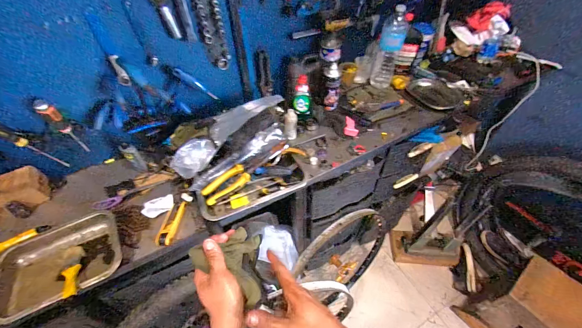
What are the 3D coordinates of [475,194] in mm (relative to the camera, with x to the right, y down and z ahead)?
(1093, 183, 1518)

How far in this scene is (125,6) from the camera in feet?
2.109

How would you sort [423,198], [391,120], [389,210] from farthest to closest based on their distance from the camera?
[423,198], [389,210], [391,120]

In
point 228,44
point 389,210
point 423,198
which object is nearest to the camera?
point 228,44

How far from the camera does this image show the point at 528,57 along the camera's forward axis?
116.0 cm

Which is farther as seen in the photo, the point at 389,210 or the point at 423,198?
the point at 423,198

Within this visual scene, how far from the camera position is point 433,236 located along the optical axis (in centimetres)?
138.4

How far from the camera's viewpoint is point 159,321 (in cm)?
82.1

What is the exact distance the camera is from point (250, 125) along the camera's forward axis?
76.3cm

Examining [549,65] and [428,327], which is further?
[428,327]

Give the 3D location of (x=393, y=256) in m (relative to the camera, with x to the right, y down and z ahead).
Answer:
(0.570, 0.512, 1.424)

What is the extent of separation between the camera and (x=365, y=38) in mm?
1055

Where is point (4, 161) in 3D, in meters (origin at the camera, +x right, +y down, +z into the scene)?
(-0.753, -0.007, 0.675)

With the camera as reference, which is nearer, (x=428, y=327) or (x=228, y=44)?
(x=228, y=44)

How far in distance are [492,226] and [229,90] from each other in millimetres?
1552

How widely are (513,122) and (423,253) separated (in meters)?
0.812

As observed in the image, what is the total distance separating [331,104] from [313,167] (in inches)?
11.60

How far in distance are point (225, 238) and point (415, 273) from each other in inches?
52.33

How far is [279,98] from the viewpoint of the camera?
2.814 ft

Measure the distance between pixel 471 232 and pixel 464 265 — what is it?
27.4 cm

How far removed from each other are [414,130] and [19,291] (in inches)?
50.57

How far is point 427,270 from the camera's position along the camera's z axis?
1.381 metres

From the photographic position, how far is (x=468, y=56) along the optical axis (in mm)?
1143
